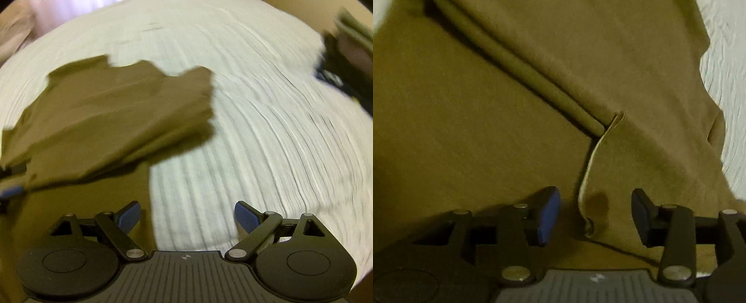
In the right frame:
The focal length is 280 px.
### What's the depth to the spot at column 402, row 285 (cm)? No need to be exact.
5

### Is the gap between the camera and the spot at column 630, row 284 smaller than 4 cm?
no

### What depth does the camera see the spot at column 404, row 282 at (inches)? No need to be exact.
2

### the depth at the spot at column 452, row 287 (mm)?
57

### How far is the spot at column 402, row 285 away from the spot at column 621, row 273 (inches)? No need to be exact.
2

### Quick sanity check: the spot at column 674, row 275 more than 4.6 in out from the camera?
no

